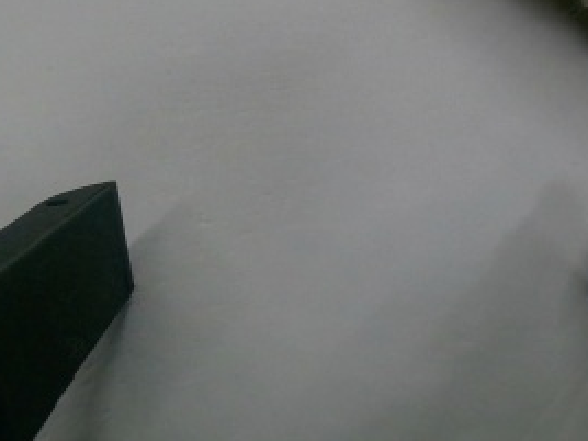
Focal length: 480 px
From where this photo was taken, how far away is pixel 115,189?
8 centimetres
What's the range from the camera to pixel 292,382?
9 centimetres
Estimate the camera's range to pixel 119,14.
13 centimetres
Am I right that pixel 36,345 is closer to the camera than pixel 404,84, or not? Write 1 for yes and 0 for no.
1
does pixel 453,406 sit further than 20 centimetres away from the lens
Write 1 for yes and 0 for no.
0
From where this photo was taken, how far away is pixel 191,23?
12 centimetres
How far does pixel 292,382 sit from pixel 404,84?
7 centimetres
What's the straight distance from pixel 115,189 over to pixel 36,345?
3 centimetres
